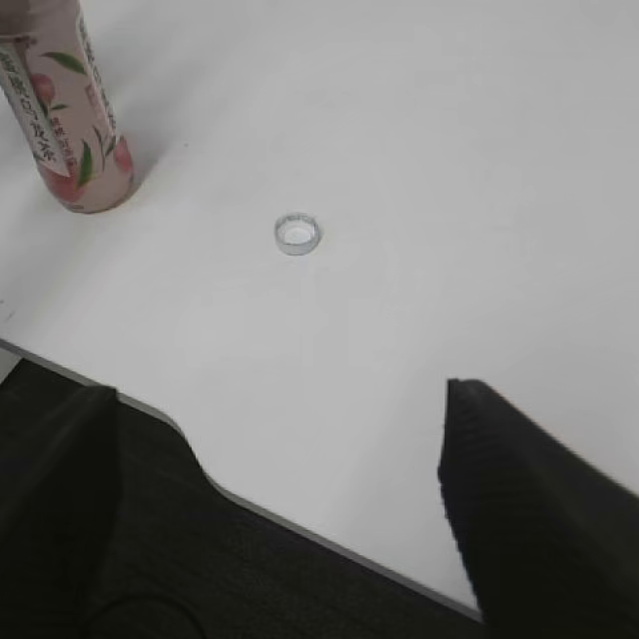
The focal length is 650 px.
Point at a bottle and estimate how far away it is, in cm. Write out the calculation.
Pixel: (60, 113)
Edges: (14, 114), (99, 73)
Size in pixels = √((99 - 14)² + (114 - 73)²) = 94 px
Real size ≈ 5.7 cm
Distance from the camera = focal length · real size / size in pixels = 650 · 5.7 / 94 = 39.4 cm
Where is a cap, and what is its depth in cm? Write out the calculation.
Pixel: (297, 234)
Edges: (274, 234), (321, 234)
Size in pixels = 321 - 274 = 47 px
Real size ≈ 3.2 cm
Distance from the camera = focal length · real size / size in pixels = 650 · 3.2 / 47 = 44.3 cm
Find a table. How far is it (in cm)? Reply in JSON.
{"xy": [499, 201], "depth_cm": 44.8}
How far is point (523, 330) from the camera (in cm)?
38.9
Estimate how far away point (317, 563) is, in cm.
101.3
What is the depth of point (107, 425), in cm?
11.0
